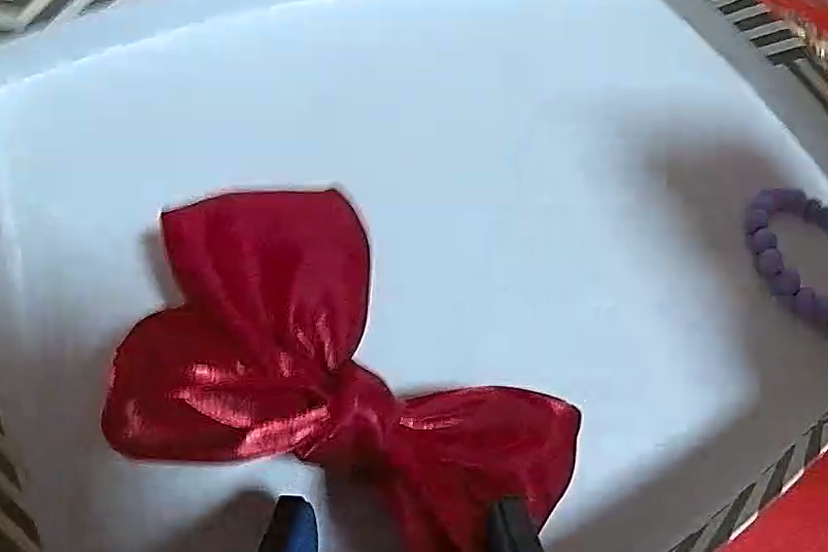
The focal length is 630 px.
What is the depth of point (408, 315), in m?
0.163
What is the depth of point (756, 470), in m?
0.162
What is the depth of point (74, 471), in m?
0.129
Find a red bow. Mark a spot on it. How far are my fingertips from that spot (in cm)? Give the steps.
Where the fingertips would meet: pixel (402, 517), depth ≈ 13.1 cm
Red bow: pixel (239, 373), depth ≈ 12.5 cm
Ahead = object depth - fingertip depth = 12.5 - 13.1 = -0.6 cm
Right of the fingertips ≈ -3.3 cm
Down from the fingertips ≈ -3.0 cm
Distance = sqrt(ahead^2 + right^2 + down^2) = sqrt((-0.6)^2 + (-3.3)^2 + (-3.0)^2) = 4.5 cm
